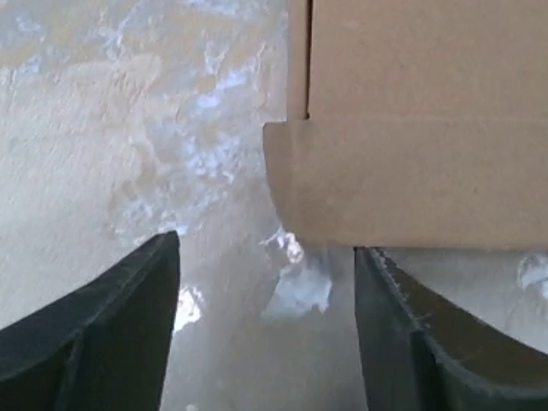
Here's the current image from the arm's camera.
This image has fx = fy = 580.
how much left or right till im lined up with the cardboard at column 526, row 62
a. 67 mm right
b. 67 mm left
a

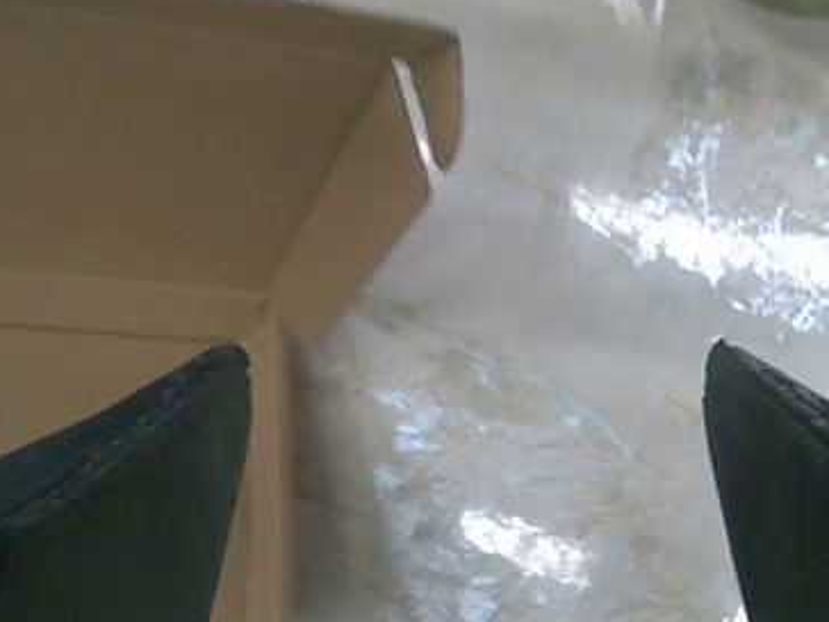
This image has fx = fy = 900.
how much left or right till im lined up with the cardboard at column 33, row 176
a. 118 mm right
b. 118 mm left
b

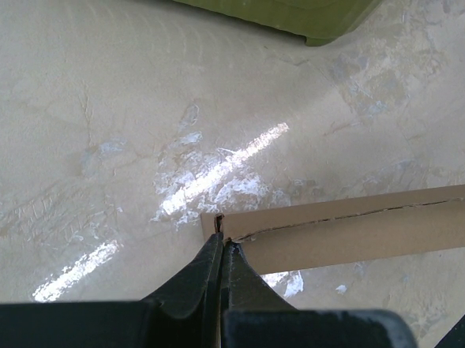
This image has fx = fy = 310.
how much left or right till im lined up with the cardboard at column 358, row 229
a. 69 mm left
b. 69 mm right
b

